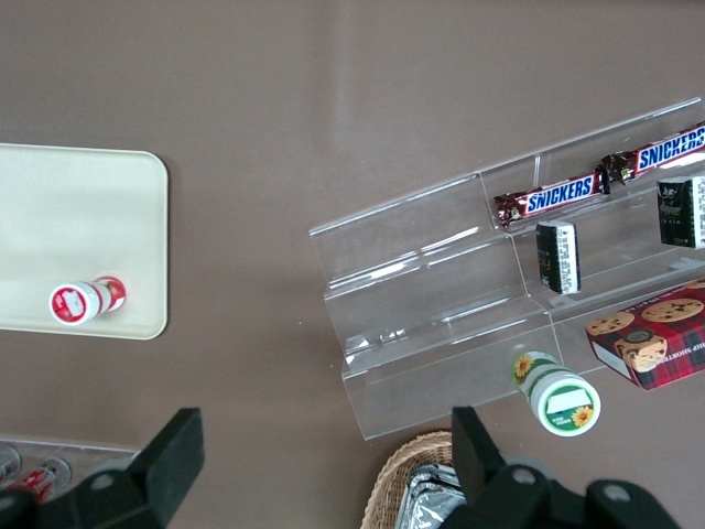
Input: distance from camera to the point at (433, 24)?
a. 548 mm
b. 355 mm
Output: a. 548 mm
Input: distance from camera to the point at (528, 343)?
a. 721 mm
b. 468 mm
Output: b. 468 mm
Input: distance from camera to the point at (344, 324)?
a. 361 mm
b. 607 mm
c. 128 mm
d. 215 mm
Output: b. 607 mm
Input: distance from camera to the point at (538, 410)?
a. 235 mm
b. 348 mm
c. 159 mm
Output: b. 348 mm
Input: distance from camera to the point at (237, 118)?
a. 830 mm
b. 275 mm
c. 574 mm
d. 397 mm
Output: c. 574 mm
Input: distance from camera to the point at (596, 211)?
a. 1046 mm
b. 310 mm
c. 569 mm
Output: c. 569 mm
